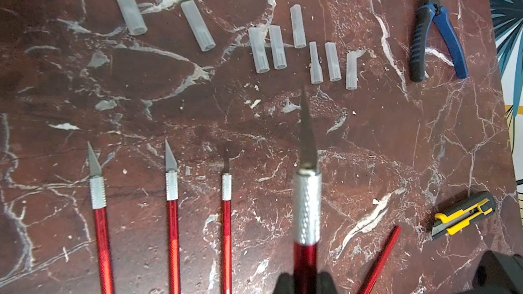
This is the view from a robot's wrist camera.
Someone faces the lens and wants the red carving knife at (x=95, y=181). Starting from the yellow-and-black utility knife at (x=451, y=220), which way should they reach, their left or right?
Right
With the camera turned upside down around its lens axis, which side of the red carving knife at (x=95, y=181) would the yellow-and-black utility knife at (x=451, y=220) be on, left or right?
Left
A shout from the camera bounces off each object. Which of the red carving knife at (x=95, y=181) or the yellow-and-black utility knife at (x=451, y=220) sends its echo back slower?
The yellow-and-black utility knife
Suppose a leash fixed at the camera lets a toy go as far as the red carving knife at (x=95, y=181) at most. Could the toy get to the yellow-and-black utility knife at (x=451, y=220)?
No
